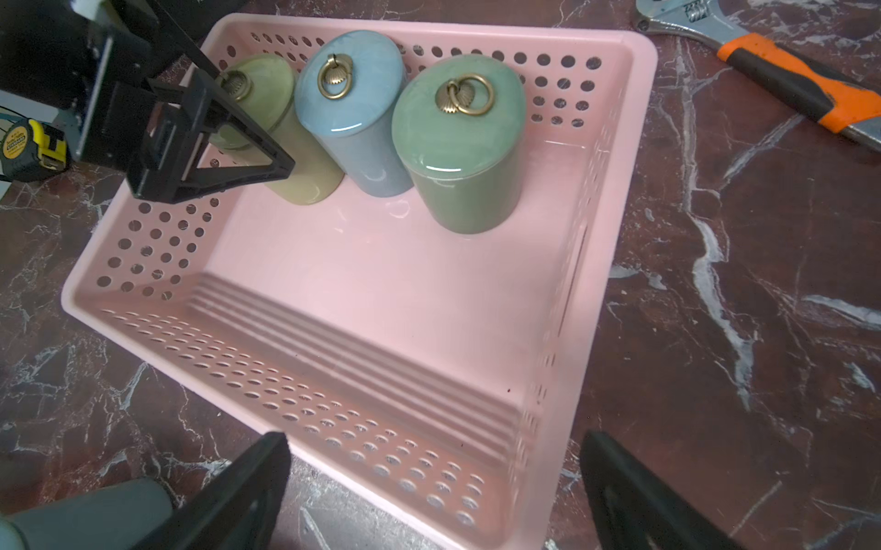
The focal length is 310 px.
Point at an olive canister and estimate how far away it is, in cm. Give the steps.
Position in the image: (460, 111)
Edge pixels: (393, 139), (518, 147)
Apparent size = √((518 − 393)² + (147 − 139)²) = 125 px
True size ≈ 7.2 cm
Distance from the camera = focal length × true size ÷ apparent size = 310 × 7.2 ÷ 125 = 17.9 cm
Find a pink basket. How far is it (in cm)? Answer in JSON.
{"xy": [371, 333], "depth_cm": 24.6}
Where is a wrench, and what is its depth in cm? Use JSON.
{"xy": [794, 73], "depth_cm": 21.2}
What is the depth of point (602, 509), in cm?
8.5
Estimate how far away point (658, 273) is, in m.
0.211
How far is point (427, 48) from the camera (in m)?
0.219
